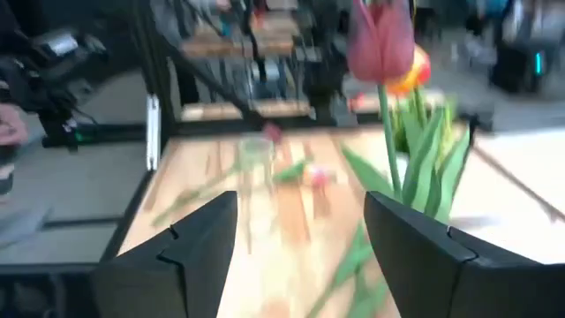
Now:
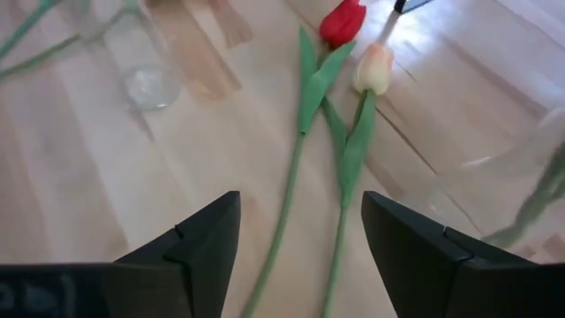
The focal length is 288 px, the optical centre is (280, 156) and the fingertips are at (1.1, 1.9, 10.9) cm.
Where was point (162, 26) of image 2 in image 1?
[281, 196]
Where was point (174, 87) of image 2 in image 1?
[273, 230]
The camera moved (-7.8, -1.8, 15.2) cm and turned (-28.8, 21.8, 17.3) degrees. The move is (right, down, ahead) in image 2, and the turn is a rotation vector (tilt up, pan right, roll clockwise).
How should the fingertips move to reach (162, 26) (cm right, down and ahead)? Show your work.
Match in image 1: (281, 196)
Lens distortion: small
With the camera's turn undone = (281, 196) rotated by (28.8, -21.8, -17.3) degrees = (151, 60)
Parallax in y = 60 − 26 = 34 px
Pixels from centre = 60 − 156 = -96 px
Depth = (focal length × move down − pixels from centre × move ahead) ÷ parallax = (288 × (-1.8) − (-96) × 15.2) ÷ 34 = (-518.4 − (-1459.2)) ÷ 34 = 940.8 ÷ 34 = 27.7 cm
Right of the camera = (x − centre x) × depth ÷ focal length = (162 − 280) × 27.7 ÷ 288 = -11.3 cm
Down from the camera = (y − centre y) × depth ÷ focal length = (26 − 156) × 27.7 ÷ 288 = -12.5 cm
Offset = (right, down, depth) − fingertips = (-11.3, -12.5, 27.7) − (1.1, 1.9, 10.9) = (-12.4, -14.4, 16.8) cm
If I closed now, would that point be between the fingertips? no
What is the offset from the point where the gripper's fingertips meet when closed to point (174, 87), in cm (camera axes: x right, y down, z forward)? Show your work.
Match in image 1: (273, 230)
Lens distortion: small
With the camera's turn undone = (273, 230) rotated by (28.8, -21.8, -17.3) degrees = (158, 99)
Parallax in x = 158 − 174 = -16 px
Pixels from centre = 158 − 280 = -122 px
Depth = (focal length × move right − pixels from centre × move ahead) ÷ parallax = (288 × (-7.8) − (-122) × 15.2) ÷ (-16) = (-2246.4 − (-1854.4)) ÷ (-16) = -392 ÷ (-16) = 24.5 cm
Right of the camera = (x − centre x) × depth ÷ focal length = (174 − 280) × 24.5 ÷ 288 = -9.0 cm
Down from the camera = (y − centre y) × depth ÷ focal length = (87 − 156) × 24.5 ÷ 288 = -5.9 cm
Offset = (right, down, depth) − fingertips = (-9.0, -5.9, 24.5) − (1.1, 1.9, 10.9) = (-10.1, -7.8, 13.6) cm
If I closed now, would that point be between the fingertips? no
